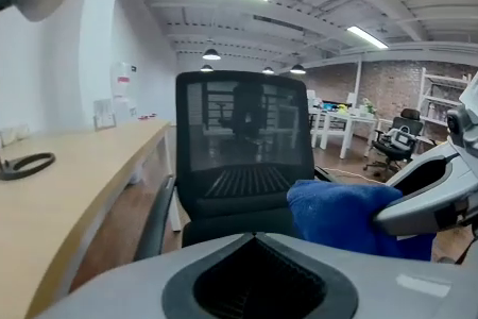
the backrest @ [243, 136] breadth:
466 millimeters
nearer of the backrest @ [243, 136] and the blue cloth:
The blue cloth
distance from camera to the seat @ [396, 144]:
1829 millimeters
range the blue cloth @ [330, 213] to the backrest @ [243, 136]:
431 millimeters
